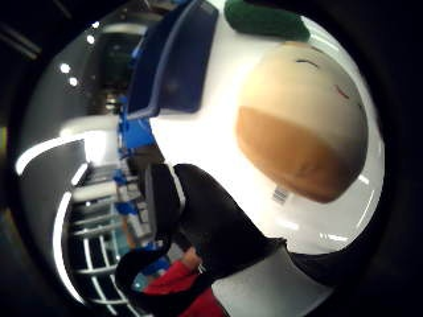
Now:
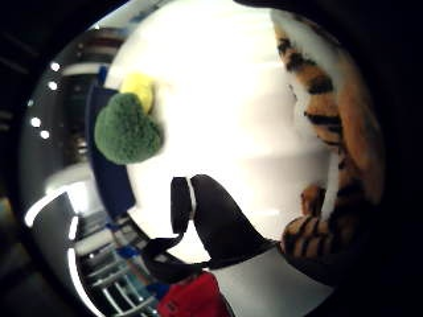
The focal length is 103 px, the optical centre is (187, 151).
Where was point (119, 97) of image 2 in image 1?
moved
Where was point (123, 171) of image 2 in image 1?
[206, 62]
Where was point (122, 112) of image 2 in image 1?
moved
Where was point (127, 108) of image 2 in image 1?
moved
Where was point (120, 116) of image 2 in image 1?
moved
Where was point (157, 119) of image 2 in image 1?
out of view
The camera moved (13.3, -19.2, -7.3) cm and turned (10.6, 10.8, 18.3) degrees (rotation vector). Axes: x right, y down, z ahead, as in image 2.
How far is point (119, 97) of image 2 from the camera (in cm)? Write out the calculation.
Same point in image 1: it moved, so can't triangulate
Depth ~ 9.1 cm
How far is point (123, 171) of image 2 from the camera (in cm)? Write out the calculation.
Same point in image 1: (206, 62)
Lens distortion: too large to triangulate
Depth ~ 25.5 cm
